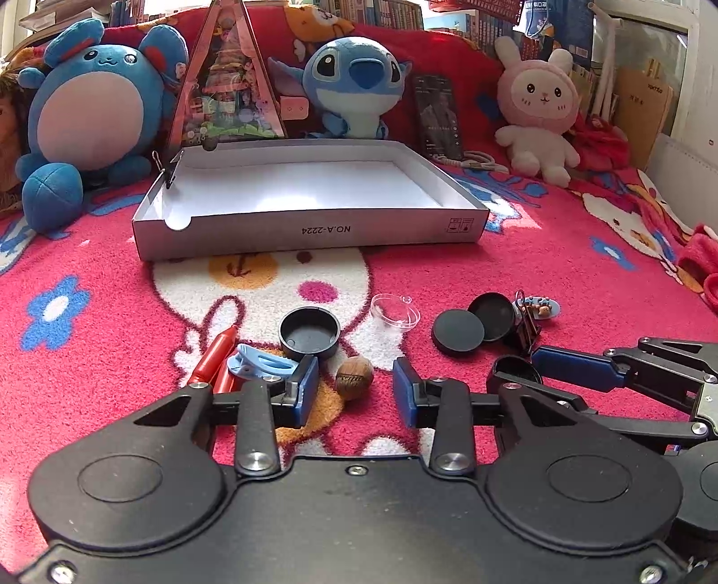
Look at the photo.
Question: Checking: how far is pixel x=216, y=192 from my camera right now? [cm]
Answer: The estimated depth of pixel x=216, y=192 from the camera is 32.7 cm.

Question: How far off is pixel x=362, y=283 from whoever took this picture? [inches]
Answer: Seen from the camera, pixel x=362, y=283 lies at a depth of 9.2 in.

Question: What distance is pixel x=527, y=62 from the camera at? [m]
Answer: Pixel x=527, y=62 appears at a camera distance of 0.469 m.

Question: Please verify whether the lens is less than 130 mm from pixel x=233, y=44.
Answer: No.

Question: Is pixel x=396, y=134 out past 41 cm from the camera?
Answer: Yes.

